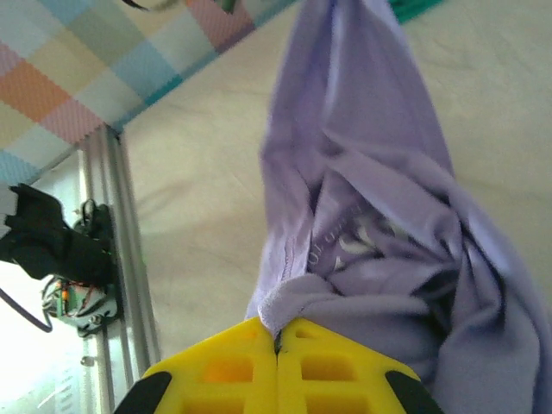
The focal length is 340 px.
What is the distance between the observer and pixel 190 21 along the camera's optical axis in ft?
1.938

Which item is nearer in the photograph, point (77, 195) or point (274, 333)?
point (274, 333)

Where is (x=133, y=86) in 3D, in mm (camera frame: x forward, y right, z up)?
(636, -262, 230)

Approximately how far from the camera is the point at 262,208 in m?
0.410

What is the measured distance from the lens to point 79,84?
595mm

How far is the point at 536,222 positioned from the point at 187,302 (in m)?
0.355

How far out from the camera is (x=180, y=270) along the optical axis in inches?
16.58

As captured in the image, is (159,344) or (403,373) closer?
(403,373)

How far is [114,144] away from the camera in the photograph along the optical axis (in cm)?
64.0

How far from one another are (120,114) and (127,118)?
1.6 cm

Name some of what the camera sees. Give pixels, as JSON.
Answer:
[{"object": "t-shirt", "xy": [380, 224]}]

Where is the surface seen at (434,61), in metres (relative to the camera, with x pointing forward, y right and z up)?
(0.398, 0.192, 0.173)

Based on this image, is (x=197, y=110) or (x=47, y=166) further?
(x=47, y=166)

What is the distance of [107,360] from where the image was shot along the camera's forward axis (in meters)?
0.410

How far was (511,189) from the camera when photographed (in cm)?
30.2

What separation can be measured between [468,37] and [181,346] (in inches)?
19.00

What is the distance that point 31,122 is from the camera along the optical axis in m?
0.611

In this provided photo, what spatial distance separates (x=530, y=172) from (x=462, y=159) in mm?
56
